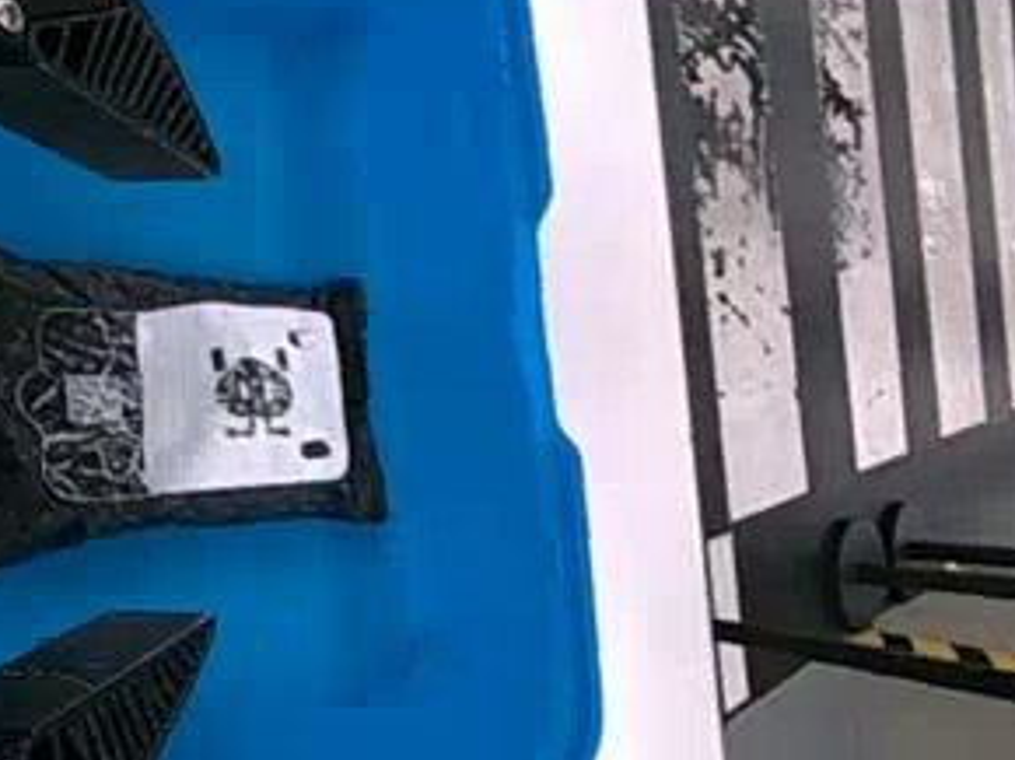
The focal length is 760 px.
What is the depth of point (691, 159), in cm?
178.5
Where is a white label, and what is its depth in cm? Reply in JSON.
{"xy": [239, 362], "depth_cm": 25.7}
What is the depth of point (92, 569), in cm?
24.4
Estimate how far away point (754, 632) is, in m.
1.588
